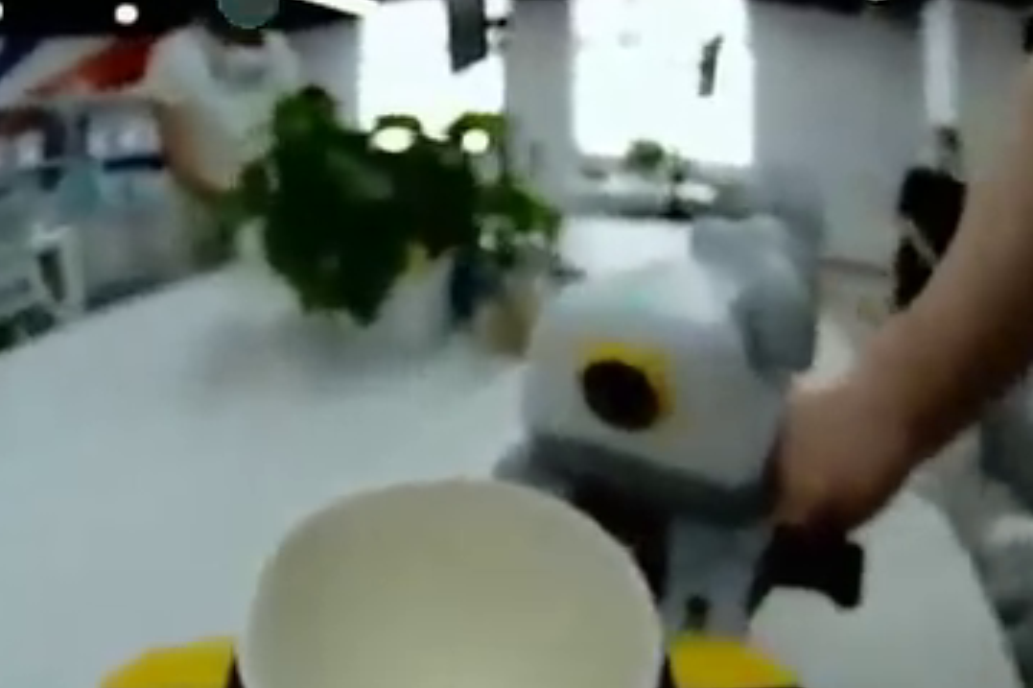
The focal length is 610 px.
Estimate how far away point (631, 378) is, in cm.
15.3
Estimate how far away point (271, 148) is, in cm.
62.6
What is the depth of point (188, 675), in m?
0.090
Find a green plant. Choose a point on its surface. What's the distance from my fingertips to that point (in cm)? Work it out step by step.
Where the fingertips would meet: pixel (424, 619), depth ≈ 12.4 cm
Green plant: pixel (355, 205), depth ≈ 57.5 cm
Forward = object depth - fingertip depth = 57.5 - 12.4 = 45.1 cm
Right of the fingertips ≈ -7.7 cm
Down from the fingertips ≈ -22.3 cm
Straight-line distance = √(forward² + right² + down²) = √(45.1² + (-7.7)² + (-22.3)²) = 50.9 cm
